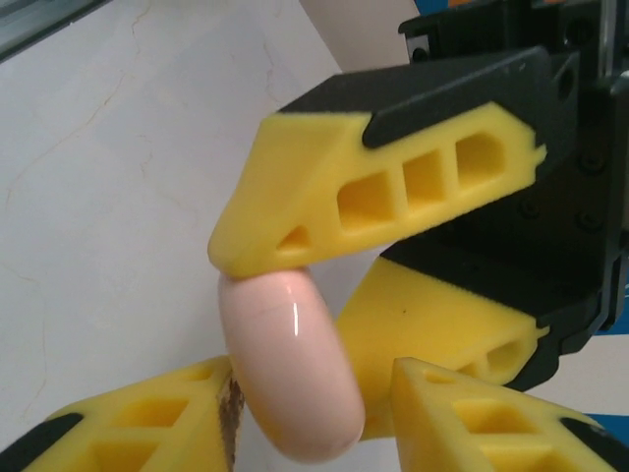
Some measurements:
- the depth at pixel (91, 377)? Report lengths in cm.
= 24.9
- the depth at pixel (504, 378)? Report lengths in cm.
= 10.3
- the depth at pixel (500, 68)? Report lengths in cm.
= 6.7
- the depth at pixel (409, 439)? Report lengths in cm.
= 7.8
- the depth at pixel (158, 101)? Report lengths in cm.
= 33.7
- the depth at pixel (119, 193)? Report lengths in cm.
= 29.1
